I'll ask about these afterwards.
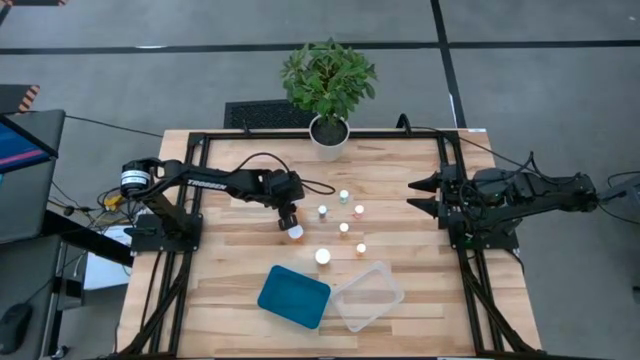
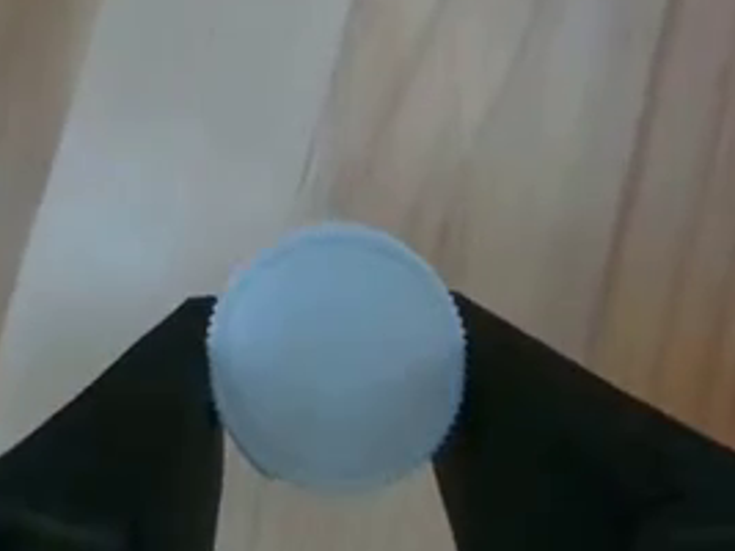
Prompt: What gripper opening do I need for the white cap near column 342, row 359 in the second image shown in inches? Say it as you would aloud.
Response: one inch

